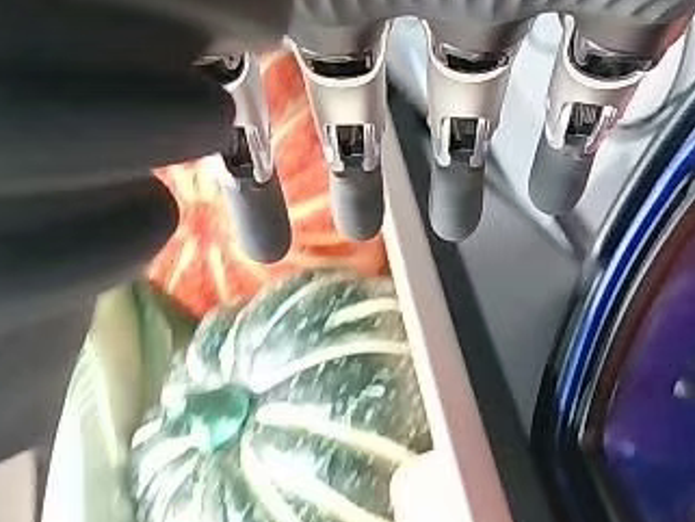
In camera coordinates, the spot at pixel column 425, row 299 has a depth of 347 millimeters.
Comparing how far the spot at pixel column 401, row 520 and the spot at pixel column 347, row 377 are from the camera, the farther is the spot at pixel column 347, row 377.
Comparing the spot at pixel column 561, row 79 and the spot at pixel column 221, row 458, the more distant object is the spot at pixel column 221, row 458.
The camera's distance to the spot at pixel column 414, row 449 comes out to 303 millimeters.
In the real scene, the spot at pixel column 414, row 449 and the spot at pixel column 401, row 520 are separated by 38 millimeters, point to point.
The z-distance from the camera to the spot at pixel column 620, row 475 is 324 millimeters.
